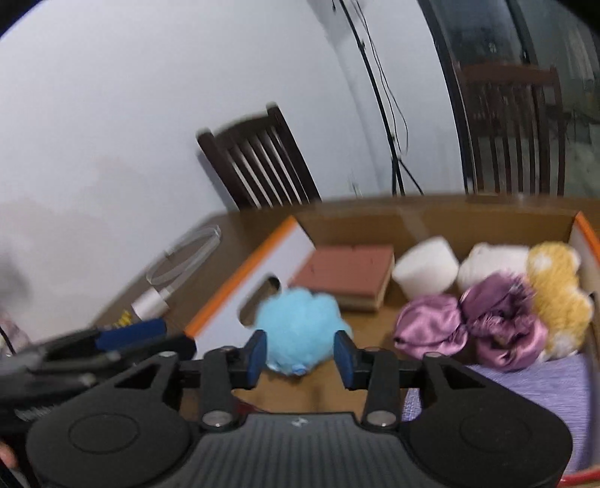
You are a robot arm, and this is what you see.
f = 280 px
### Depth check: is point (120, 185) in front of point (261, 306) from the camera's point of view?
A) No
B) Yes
A

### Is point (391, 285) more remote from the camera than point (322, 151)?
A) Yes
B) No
B

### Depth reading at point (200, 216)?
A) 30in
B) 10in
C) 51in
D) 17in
A

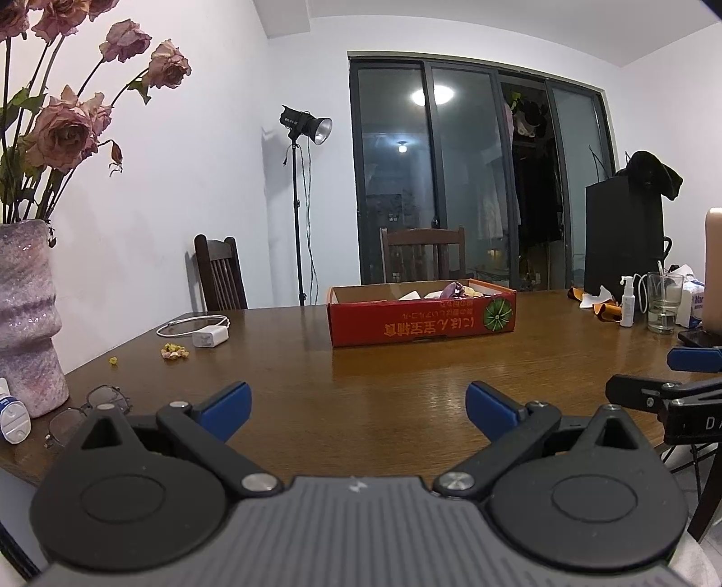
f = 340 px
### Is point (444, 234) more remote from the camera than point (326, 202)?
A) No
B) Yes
A

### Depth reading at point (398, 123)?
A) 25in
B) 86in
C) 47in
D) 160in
B

